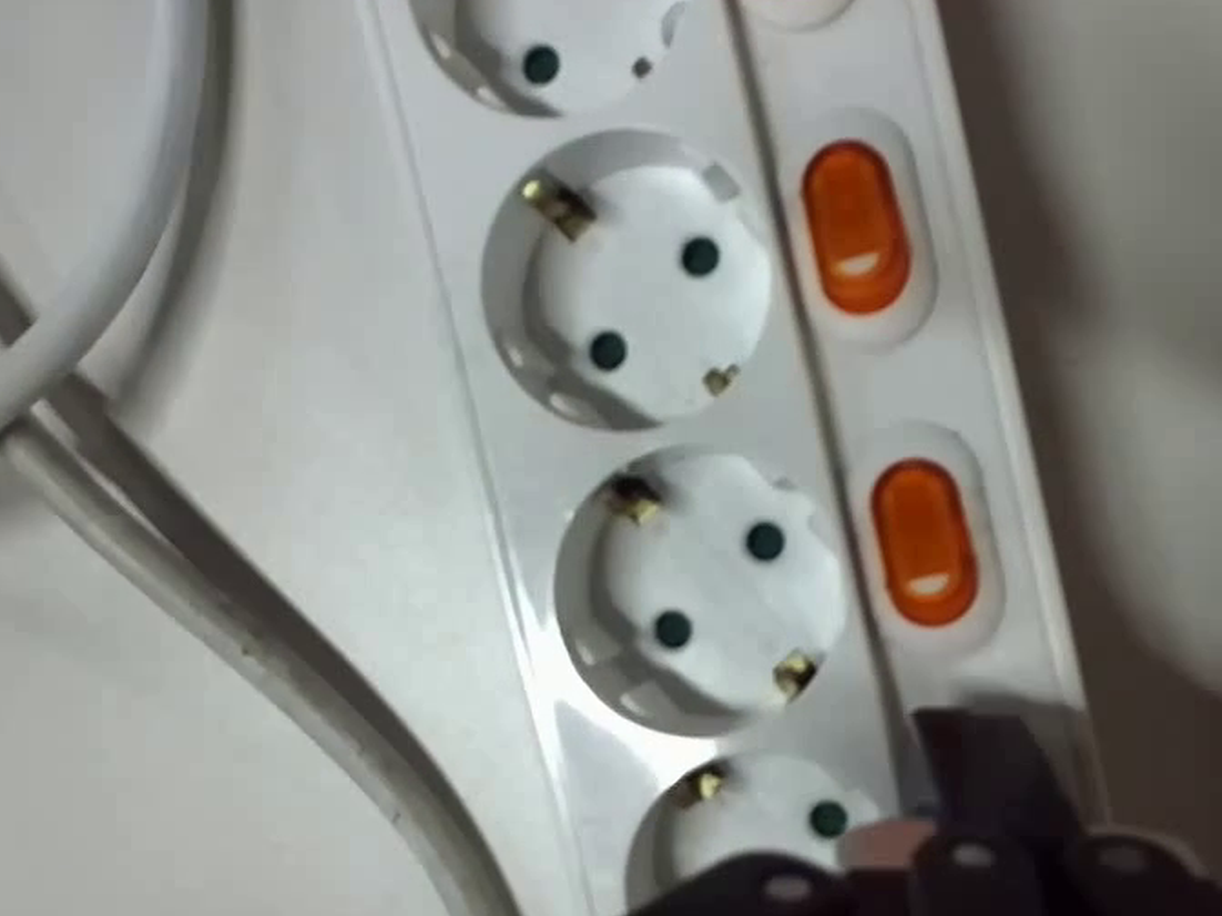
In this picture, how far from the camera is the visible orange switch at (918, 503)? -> It's about 17.8 centimeters away.
